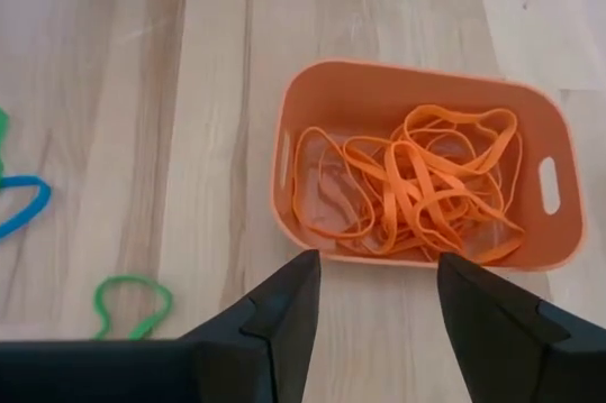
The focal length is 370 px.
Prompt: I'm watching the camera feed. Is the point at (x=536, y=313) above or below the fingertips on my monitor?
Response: Below

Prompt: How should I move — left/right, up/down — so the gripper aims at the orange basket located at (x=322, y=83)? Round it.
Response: Left by 0.02 metres, then up by 0.05 metres

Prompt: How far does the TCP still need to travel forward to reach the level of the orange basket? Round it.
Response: 0.11 metres

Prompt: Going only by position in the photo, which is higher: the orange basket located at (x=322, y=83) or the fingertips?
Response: The orange basket located at (x=322, y=83)

